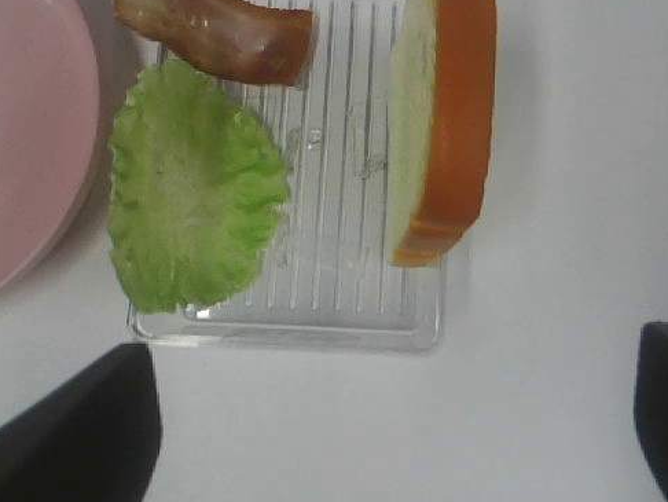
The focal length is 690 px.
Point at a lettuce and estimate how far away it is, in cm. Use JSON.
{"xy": [199, 193], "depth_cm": 32.9}
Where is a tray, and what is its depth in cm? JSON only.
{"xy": [327, 292], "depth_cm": 34.0}
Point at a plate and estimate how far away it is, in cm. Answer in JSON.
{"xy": [22, 65], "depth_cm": 35.0}
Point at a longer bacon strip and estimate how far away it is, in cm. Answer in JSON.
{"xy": [230, 37], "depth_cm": 35.2}
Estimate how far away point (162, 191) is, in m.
0.304
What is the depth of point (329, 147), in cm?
35.2
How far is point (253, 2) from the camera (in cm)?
36.5
